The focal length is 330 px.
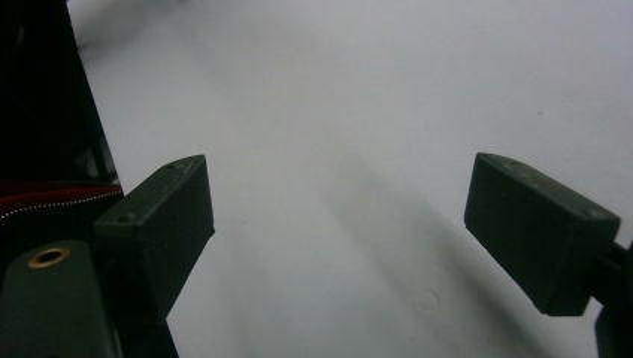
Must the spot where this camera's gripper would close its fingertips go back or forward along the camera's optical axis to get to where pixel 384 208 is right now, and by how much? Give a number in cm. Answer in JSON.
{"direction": "forward", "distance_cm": 2.7}

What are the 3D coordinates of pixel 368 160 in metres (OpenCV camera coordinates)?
(0.025, -0.009, 0.153)

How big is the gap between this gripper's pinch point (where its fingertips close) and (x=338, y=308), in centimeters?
4.4

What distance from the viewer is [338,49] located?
197 mm

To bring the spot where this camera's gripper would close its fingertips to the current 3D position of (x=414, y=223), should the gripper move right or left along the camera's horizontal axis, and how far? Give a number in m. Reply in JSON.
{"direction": "right", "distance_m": 0.031}

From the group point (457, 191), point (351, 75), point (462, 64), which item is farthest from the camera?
point (351, 75)

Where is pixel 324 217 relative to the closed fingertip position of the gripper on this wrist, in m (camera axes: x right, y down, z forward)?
(-0.005, 0.009, 0.035)

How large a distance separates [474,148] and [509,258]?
6.8cm

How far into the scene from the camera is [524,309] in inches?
4.09

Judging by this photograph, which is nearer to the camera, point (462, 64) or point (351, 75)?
point (462, 64)

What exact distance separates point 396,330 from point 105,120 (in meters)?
0.272

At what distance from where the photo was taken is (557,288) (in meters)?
0.067

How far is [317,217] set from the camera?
14.9 centimetres

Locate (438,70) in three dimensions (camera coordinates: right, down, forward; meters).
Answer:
(0.062, -0.055, 0.162)

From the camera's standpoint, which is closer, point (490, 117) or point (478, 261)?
point (478, 261)

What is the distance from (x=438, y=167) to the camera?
5.43 inches

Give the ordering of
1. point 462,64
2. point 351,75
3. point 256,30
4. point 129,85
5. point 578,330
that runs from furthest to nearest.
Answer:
point 129,85
point 256,30
point 351,75
point 462,64
point 578,330

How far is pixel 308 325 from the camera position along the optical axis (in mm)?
128

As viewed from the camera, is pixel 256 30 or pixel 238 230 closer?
pixel 238 230

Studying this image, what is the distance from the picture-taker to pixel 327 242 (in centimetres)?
14.1

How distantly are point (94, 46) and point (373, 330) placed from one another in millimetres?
394

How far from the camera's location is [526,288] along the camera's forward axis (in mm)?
75

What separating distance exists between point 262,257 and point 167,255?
77 millimetres

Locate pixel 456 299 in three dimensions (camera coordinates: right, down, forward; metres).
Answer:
(0.049, 0.042, 0.113)

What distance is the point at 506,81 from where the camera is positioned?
0.145m

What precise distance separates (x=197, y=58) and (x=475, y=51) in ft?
0.649

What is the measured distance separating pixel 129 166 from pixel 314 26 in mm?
159
